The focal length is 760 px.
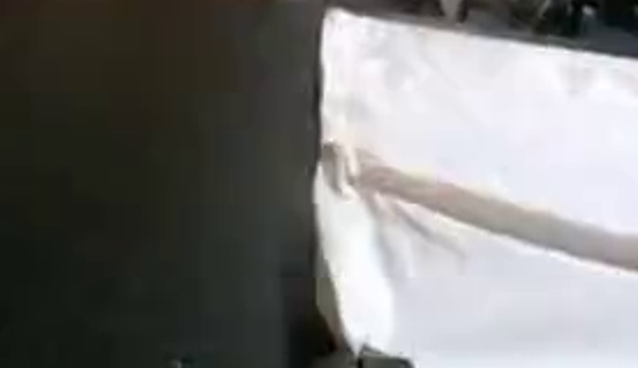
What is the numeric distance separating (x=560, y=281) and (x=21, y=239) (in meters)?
0.197

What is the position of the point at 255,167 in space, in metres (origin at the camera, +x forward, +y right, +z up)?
(0.344, -0.028, 0.007)

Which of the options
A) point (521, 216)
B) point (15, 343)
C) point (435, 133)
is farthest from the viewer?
point (435, 133)

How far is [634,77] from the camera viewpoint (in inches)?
20.14

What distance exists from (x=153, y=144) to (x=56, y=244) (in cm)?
8.5

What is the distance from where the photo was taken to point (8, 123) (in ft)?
1.145

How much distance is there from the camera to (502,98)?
0.442 meters

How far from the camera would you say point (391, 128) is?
0.391 m

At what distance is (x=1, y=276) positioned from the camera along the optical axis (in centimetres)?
25.7

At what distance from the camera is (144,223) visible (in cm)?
29.5

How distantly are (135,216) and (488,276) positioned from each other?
0.449ft

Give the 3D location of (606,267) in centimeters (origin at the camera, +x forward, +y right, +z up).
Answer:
(29.8, 11.3, -3.3)

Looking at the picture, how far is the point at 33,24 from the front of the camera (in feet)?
1.497

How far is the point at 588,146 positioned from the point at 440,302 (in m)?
0.177

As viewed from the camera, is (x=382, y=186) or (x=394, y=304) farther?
(x=382, y=186)

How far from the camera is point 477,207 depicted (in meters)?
0.320

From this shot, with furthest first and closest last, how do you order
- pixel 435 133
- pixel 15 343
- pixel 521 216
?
pixel 435 133 → pixel 521 216 → pixel 15 343

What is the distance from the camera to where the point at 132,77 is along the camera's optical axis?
0.410 m

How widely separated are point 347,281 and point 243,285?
0.037 metres

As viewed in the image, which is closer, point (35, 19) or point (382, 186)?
point (382, 186)

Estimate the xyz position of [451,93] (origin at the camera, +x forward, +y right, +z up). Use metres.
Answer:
(0.440, 0.077, 0.052)

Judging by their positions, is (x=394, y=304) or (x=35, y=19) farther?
(x=35, y=19)

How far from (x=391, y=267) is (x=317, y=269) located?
0.027 metres
